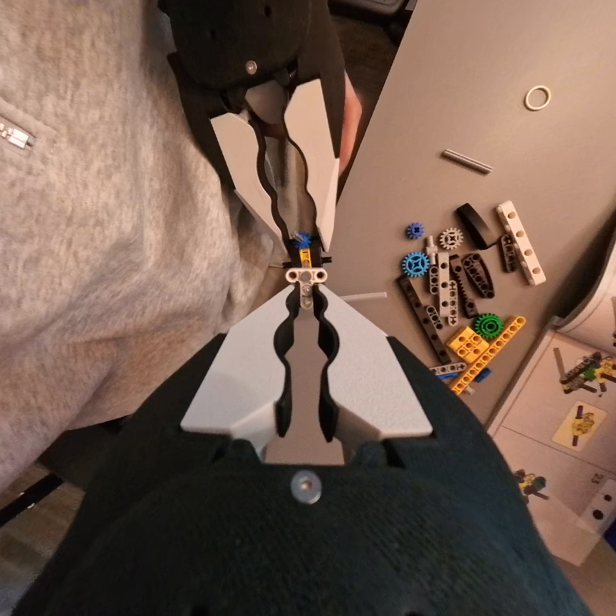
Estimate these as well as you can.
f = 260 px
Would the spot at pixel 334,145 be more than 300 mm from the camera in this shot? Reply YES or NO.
NO.
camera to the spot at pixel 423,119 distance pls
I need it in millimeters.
208 mm.
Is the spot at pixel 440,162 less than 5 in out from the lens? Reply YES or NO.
NO.
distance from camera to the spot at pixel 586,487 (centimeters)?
22.4 cm.
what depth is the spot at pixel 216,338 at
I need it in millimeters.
93 mm.
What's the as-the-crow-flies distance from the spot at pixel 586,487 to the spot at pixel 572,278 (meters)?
0.183 m.
